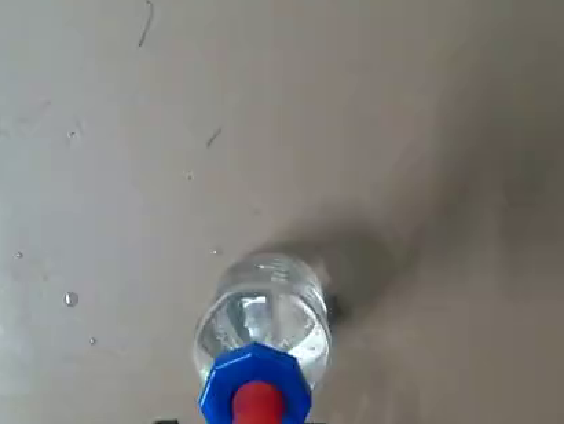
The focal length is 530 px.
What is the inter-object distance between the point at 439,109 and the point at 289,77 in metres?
0.072

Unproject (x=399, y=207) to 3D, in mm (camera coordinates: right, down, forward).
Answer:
(58, -2, 264)

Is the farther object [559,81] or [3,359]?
[3,359]

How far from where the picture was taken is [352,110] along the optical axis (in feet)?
0.843

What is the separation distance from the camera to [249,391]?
16.2 centimetres

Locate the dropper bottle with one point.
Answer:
[259, 348]

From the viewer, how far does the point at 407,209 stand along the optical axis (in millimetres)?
264

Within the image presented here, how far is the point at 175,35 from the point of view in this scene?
252 mm

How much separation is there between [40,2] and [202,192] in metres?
0.113

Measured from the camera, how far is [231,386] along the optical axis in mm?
167

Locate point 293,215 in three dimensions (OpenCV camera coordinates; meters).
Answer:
(0.006, 0.002, 0.265)

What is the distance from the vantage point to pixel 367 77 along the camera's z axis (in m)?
0.254

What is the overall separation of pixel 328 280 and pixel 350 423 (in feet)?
0.274

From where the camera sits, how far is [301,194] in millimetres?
264

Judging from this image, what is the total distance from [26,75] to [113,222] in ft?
0.260

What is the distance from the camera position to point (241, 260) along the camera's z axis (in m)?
0.269

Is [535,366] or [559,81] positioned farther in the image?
[535,366]
